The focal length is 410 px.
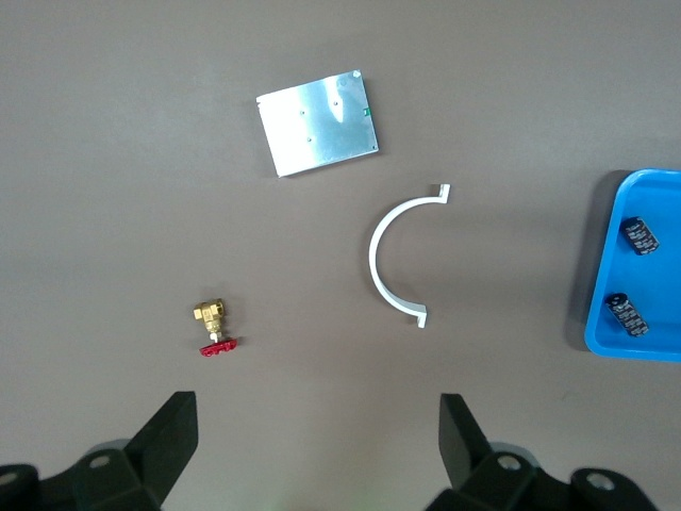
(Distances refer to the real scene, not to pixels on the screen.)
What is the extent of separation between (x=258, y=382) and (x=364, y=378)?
0.161m

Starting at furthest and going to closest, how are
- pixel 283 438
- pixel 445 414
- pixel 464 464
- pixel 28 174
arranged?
pixel 283 438, pixel 28 174, pixel 445 414, pixel 464 464

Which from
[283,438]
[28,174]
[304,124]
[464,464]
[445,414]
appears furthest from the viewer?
[283,438]

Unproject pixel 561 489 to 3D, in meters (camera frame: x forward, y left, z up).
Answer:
(0.101, -0.054, -0.057)

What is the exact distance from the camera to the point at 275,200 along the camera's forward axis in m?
0.562

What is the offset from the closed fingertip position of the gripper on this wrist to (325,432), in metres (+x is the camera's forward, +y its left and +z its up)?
(0.477, 0.019, -0.207)

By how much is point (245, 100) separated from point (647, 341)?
663mm

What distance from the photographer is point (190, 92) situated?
0.530 metres

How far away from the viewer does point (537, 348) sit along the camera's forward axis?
0.613 m

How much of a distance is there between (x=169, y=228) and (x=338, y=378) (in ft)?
1.071

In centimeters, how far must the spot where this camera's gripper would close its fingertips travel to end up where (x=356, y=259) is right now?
42.3

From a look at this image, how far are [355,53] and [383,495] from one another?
26.15 inches

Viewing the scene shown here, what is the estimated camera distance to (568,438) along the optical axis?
64.8cm

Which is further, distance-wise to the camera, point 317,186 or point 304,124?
point 317,186

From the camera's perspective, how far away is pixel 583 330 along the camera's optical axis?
60.7 cm

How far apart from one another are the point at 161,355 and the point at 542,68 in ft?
2.164

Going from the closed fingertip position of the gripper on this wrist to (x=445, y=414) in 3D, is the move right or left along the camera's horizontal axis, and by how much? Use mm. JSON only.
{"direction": "right", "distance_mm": 45}

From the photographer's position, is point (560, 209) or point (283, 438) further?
point (283, 438)

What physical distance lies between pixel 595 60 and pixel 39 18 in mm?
701

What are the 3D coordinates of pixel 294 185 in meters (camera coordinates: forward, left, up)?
(0.558, 0.067, 0.100)

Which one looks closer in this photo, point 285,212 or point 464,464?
point 464,464

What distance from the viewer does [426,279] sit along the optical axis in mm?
588

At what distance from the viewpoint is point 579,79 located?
1.739 ft

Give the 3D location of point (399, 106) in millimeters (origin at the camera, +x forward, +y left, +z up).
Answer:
(536, -72, 199)

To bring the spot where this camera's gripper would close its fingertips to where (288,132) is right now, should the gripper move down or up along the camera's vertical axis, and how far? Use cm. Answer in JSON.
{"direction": "up", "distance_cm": 21.9}

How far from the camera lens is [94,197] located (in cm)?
55.7

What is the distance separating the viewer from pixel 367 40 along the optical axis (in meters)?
0.518
